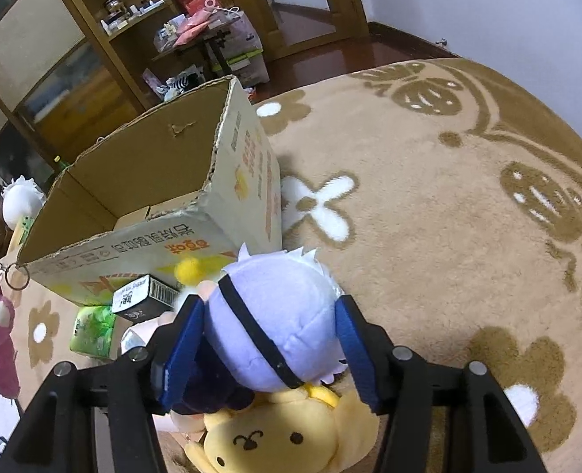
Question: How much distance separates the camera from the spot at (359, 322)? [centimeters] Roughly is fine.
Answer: about 9 cm

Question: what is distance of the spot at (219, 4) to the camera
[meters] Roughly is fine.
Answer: about 1.06 m

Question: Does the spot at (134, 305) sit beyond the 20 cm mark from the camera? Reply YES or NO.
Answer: NO

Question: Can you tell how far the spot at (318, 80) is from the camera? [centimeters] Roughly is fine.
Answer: about 129 cm

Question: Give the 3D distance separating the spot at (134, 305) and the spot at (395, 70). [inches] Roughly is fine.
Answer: about 16 in

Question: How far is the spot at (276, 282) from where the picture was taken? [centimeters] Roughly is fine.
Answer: about 11 cm

